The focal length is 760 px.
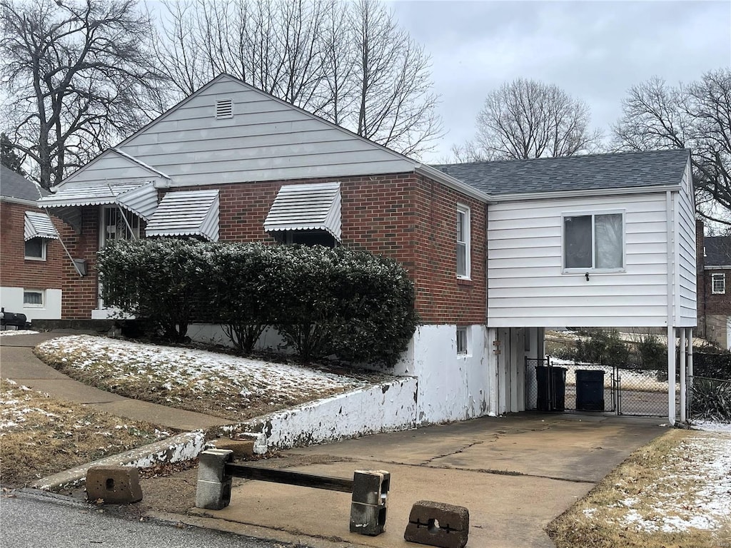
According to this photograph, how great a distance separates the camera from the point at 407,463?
340 inches

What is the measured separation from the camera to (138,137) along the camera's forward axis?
15.6 m

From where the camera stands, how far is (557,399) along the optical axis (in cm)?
1919

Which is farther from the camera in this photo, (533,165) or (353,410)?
(533,165)

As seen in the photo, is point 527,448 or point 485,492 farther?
point 527,448

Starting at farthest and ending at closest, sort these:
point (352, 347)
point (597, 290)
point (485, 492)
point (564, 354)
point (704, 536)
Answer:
1. point (564, 354)
2. point (597, 290)
3. point (352, 347)
4. point (485, 492)
5. point (704, 536)

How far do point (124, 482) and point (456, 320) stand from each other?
30.3 feet

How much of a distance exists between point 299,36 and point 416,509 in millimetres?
30584

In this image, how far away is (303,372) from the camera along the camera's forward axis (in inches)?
461

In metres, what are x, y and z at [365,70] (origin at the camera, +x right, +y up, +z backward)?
(-0.02, 8.89, -33.19)

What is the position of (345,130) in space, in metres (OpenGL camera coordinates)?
(-0.36, 2.61, -13.88)

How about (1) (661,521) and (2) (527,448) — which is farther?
(2) (527,448)

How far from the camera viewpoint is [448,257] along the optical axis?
14.5 m

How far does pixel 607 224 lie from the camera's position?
15.0 meters

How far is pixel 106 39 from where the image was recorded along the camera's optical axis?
35250 millimetres

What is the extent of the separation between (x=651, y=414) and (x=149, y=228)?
12.5 meters

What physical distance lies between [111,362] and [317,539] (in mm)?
6059

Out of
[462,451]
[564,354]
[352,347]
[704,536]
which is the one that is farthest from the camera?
[564,354]

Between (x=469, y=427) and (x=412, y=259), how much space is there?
3114 millimetres

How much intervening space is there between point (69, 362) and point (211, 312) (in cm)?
306

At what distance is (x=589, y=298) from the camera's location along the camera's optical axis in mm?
15070

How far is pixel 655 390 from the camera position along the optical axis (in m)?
24.7

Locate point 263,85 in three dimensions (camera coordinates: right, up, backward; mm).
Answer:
(-4612, 8501, -34250)
